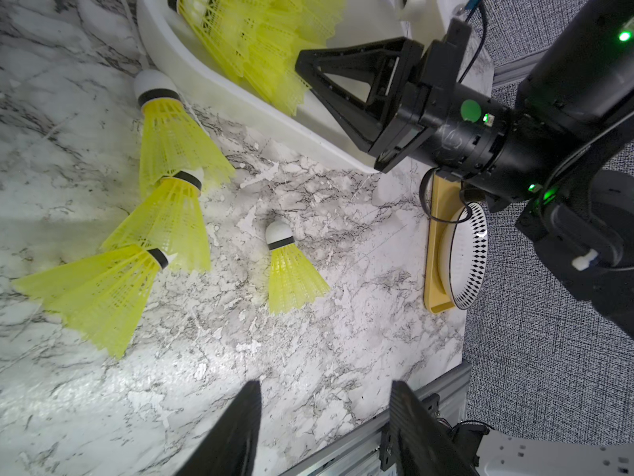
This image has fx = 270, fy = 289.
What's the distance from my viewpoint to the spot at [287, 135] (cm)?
22.8 centimetres
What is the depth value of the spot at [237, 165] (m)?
0.242 metres
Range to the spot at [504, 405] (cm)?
64.8 centimetres
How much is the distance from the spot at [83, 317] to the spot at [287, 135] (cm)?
17.8 centimetres
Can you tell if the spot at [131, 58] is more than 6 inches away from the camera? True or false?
true
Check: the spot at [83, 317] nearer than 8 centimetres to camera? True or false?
false
